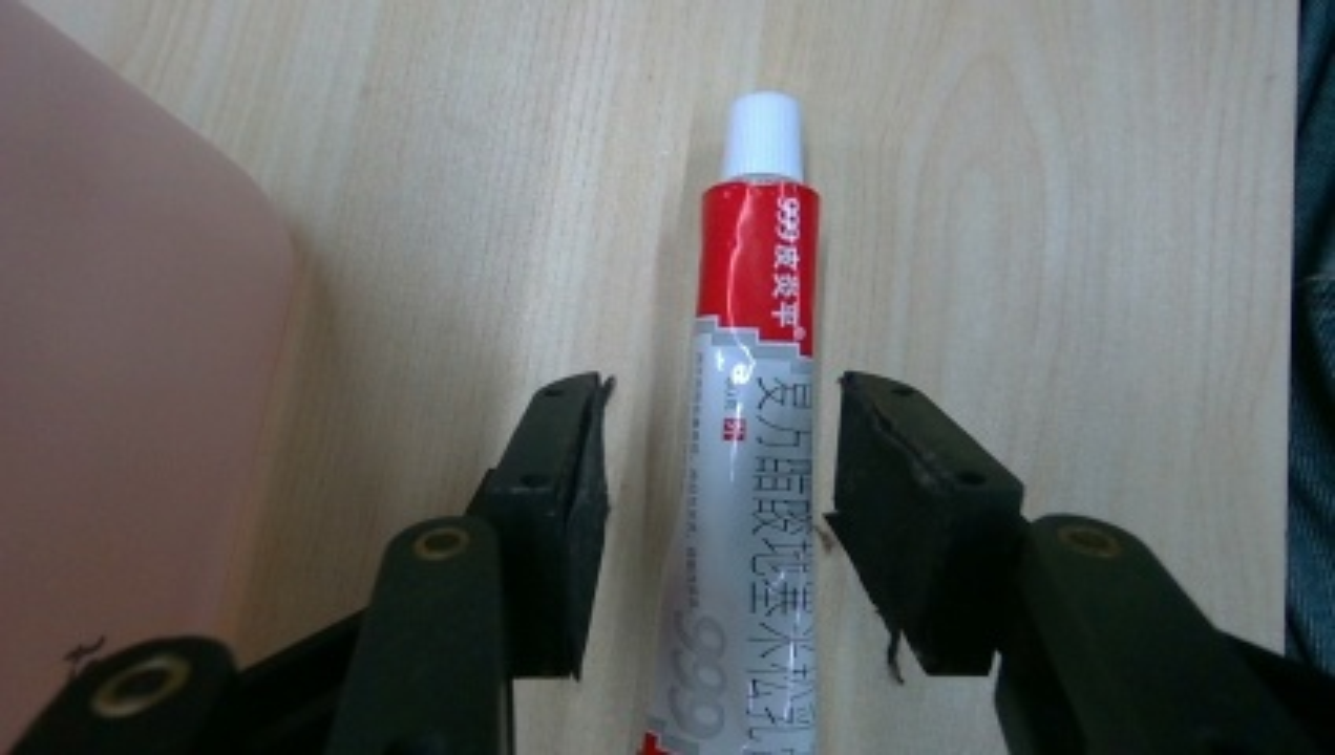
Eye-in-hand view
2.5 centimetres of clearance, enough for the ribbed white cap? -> yes
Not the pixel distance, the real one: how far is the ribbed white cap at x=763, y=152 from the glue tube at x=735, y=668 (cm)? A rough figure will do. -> I'd say 9 centimetres.
